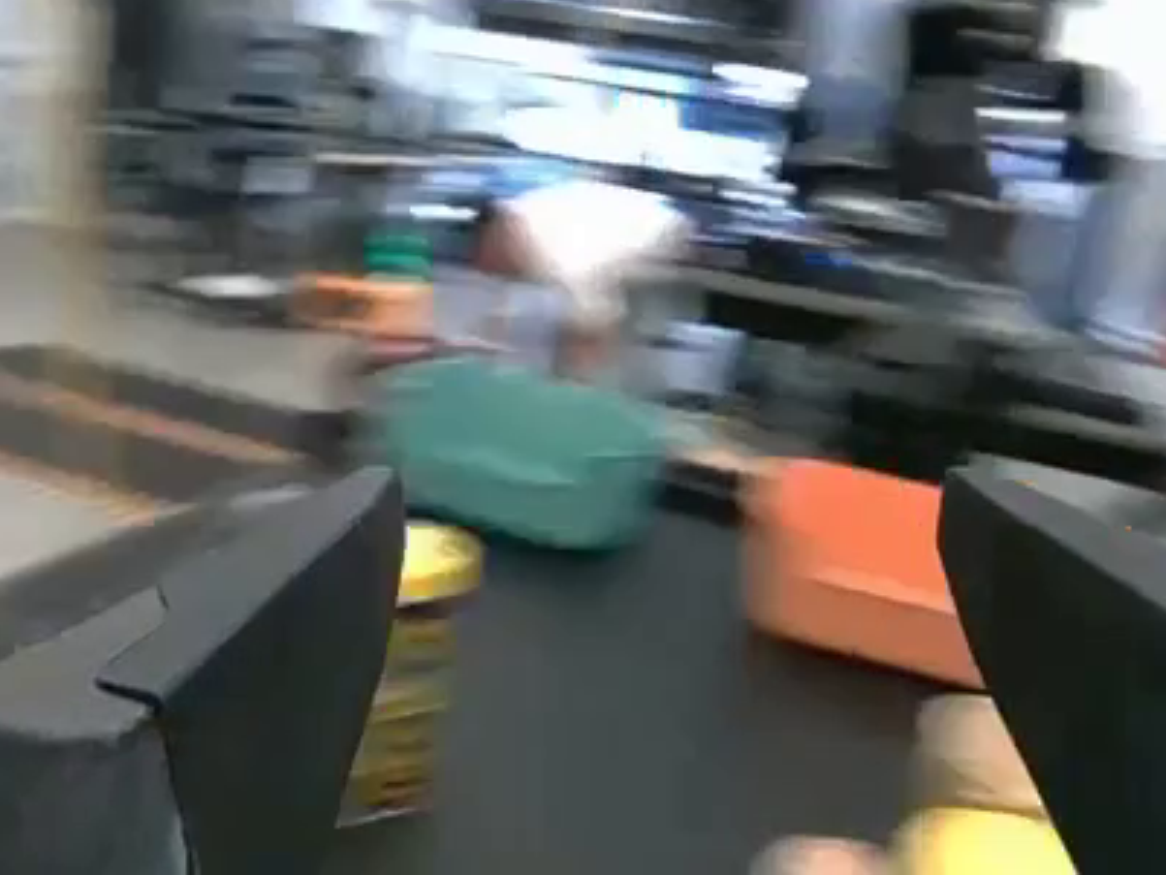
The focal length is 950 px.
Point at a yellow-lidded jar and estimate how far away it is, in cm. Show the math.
Position in the image: (388, 786)
Opposite edges: (382, 814), (449, 526)
Size in the image = √((449 - 382)² + (814 - 526)²) = 296 px
True size ≈ 11.8 cm
Distance = focal length × true size / size in the image = 950 × 11.8 / 296 = 37.9 cm
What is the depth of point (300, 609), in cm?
7.7
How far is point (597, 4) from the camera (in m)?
4.157
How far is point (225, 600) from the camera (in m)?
0.070
